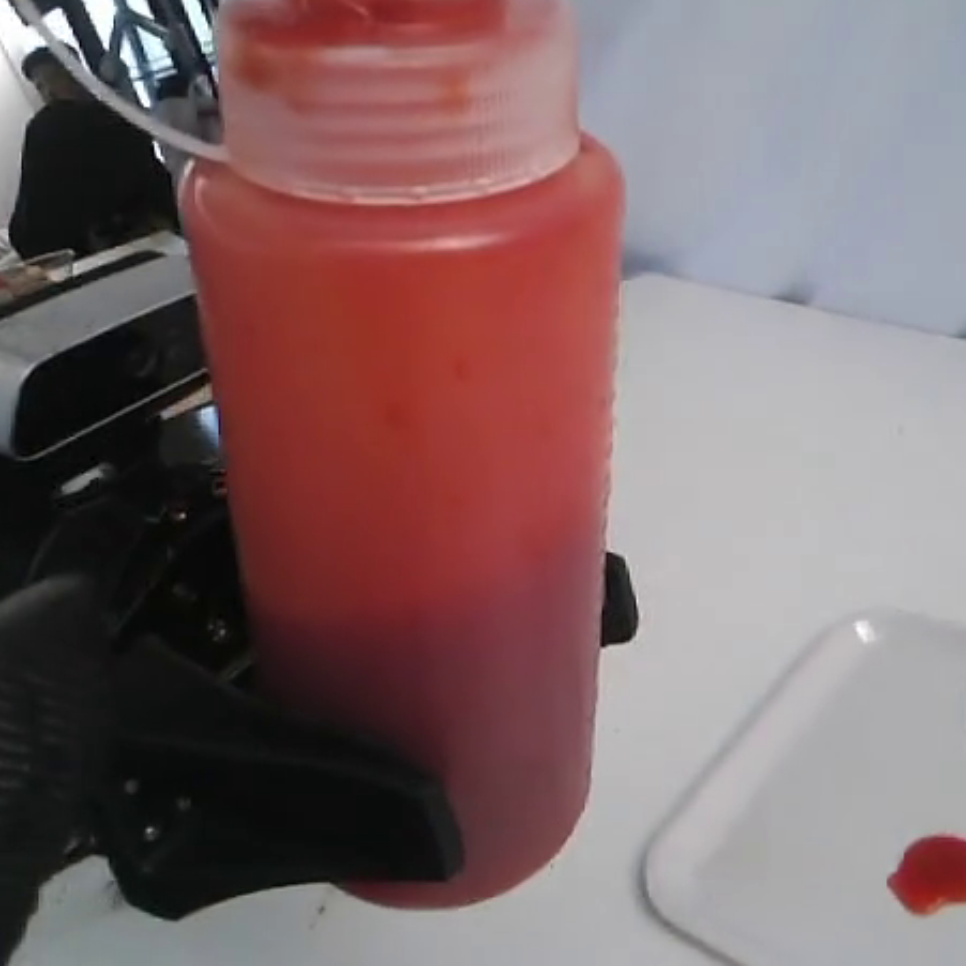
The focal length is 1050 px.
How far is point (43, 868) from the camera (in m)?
0.108
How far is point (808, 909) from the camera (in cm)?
39.8
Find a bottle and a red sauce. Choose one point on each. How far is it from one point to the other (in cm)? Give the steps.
Bottle: at (410, 474), depth ~ 15.5 cm
Red sauce: at (945, 874), depth ~ 39.6 cm
Offset across the image ~ 23.8 cm
Depth offset = 39.6 - 15.5 = 24.1 cm
Straight-line distance = sqrt(offset across the image**2 + depth offset**2) = sqrt(23.8**2 + 24.1**2) = 33.9 cm
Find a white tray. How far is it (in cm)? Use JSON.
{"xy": [795, 817], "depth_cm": 43.8}
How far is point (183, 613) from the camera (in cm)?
23.2
